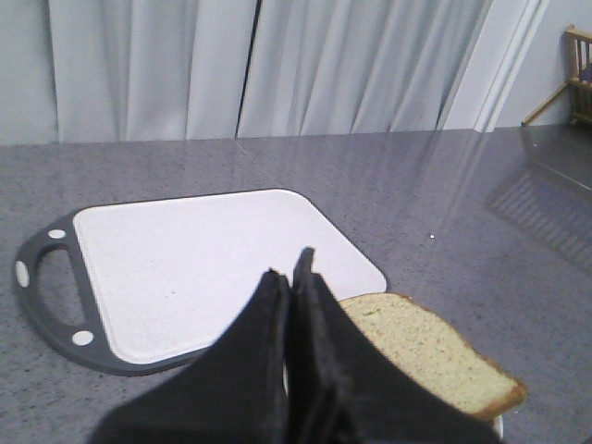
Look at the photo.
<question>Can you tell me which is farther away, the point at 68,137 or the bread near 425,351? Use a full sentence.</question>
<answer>Of the point at 68,137 and the bread near 425,351, the more distant from the viewpoint is the point at 68,137.</answer>
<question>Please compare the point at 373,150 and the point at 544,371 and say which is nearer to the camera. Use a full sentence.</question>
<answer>Measured from the camera, the closer of the point at 373,150 and the point at 544,371 is the point at 544,371.</answer>
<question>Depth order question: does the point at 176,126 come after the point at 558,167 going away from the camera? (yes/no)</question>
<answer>No.</answer>
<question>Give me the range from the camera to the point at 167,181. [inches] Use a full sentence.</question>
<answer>The point at 167,181 appears at a camera distance of 24.7 in.</answer>
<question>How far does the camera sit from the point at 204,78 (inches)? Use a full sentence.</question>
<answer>The point at 204,78 lies at roughly 28.2 in from the camera.</answer>
